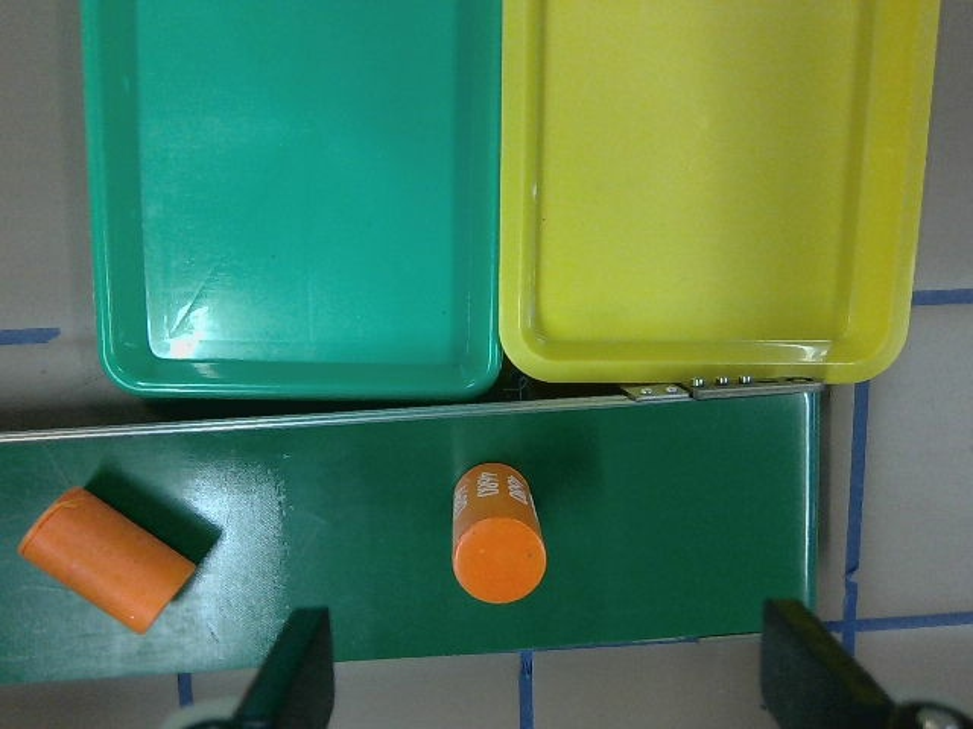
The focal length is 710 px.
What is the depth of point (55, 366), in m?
0.466
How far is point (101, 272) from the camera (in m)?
0.438
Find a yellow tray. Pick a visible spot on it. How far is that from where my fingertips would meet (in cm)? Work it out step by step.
Where the fingertips would meet: pixel (541, 618), depth: about 16.0 cm
Yellow tray: pixel (710, 196), depth: about 46.5 cm
Ahead = object depth - fingertip depth = 46.5 - 16.0 = 30.5 cm
Right of the fingertips: about 13.3 cm
Down from the fingertips: about -16.8 cm
Total distance = sqrt(ahead^2 + right^2 + down^2) = sqrt(30.5^2 + 13.3^2 + (-16.8)^2) = 37.3 cm
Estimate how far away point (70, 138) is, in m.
0.444
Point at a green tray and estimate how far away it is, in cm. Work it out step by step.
Pixel: (295, 158)
Edge pixels: (91, 198), (496, 198)
Size in pixels = 496 - 91 = 405 px
True size: about 24.8 cm
Depth = focal length * true size / size in pixels = 710 * 24.8 / 405 = 43.5 cm
